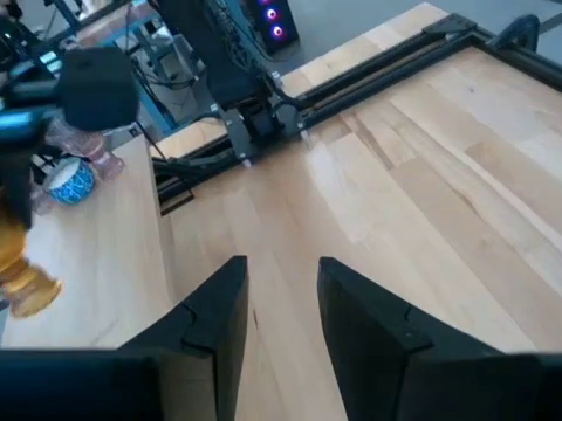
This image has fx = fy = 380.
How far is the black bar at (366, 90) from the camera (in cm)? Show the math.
Real size ≈ 30.0 cm
Endpoints: (304, 122), (470, 38)
Size in the image = √((470 − 304)² + (122 − 38)²) = 186 px
Distance from the camera = focal length × real size ÷ size in the image = 380 × 30.0 ÷ 186 = 61.3 cm
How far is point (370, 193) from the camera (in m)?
0.512
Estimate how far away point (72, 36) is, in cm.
169.7
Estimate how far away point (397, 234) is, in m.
0.459
